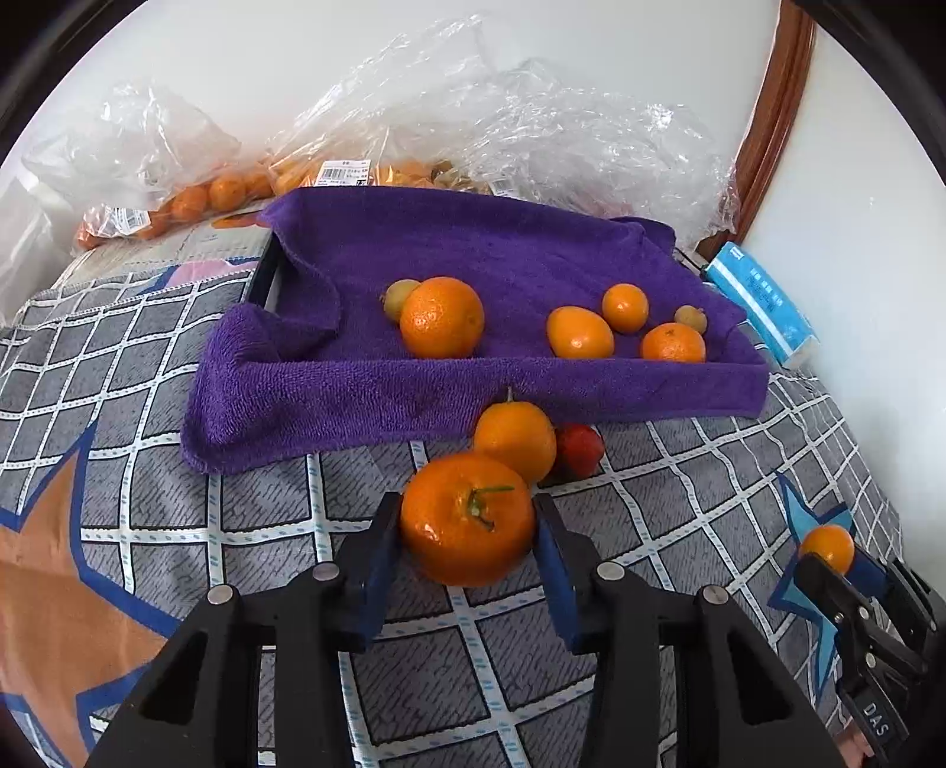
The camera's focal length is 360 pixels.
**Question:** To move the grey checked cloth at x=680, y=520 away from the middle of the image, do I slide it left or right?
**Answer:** Right.

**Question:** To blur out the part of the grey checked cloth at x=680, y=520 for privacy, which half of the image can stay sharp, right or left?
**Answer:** Left.

